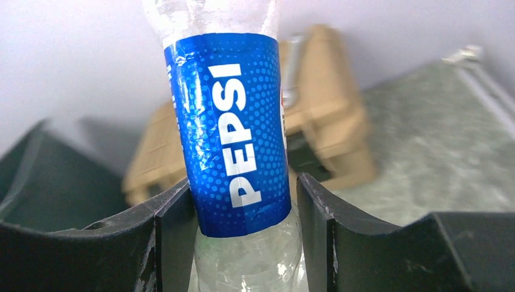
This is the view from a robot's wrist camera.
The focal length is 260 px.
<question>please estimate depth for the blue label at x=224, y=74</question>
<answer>100mm</answer>
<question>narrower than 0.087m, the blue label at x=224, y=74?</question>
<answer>yes</answer>
